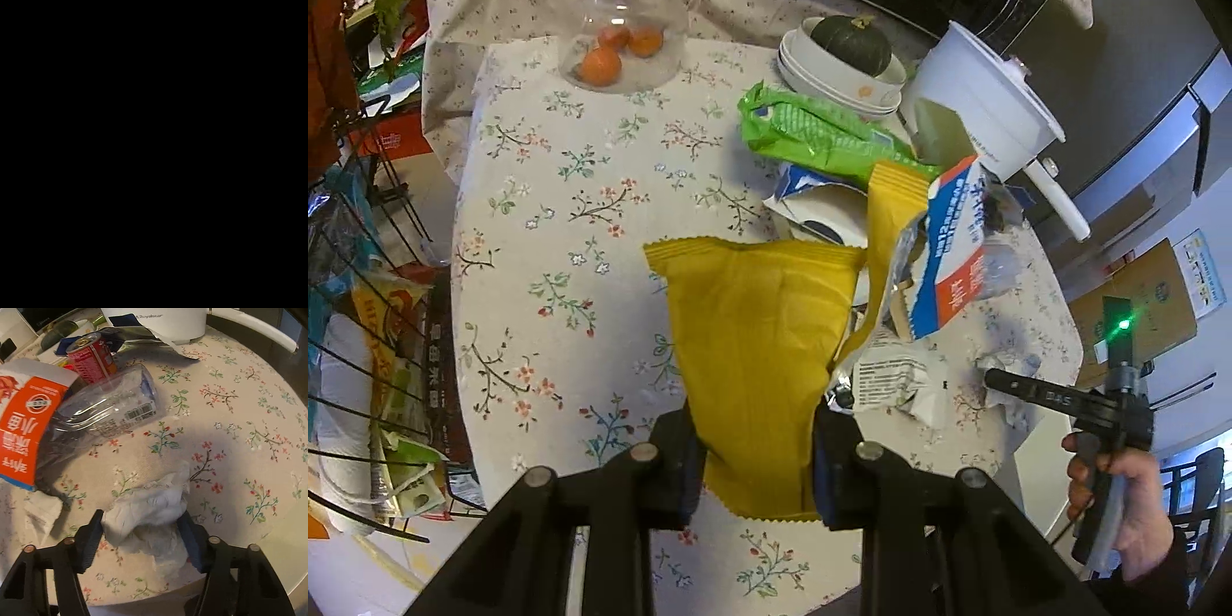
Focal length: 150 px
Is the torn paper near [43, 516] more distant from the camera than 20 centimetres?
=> no
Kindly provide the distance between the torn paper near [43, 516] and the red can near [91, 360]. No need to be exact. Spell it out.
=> nineteen centimetres
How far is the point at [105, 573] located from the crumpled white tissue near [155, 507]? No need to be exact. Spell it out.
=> ten centimetres
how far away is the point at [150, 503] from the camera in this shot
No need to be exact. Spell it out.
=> nine centimetres
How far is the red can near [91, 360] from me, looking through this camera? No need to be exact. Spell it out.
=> thirteen centimetres
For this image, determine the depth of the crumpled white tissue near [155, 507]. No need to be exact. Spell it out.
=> nine centimetres
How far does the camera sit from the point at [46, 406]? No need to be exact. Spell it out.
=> ten centimetres
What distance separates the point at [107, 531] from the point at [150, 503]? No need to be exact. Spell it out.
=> four centimetres
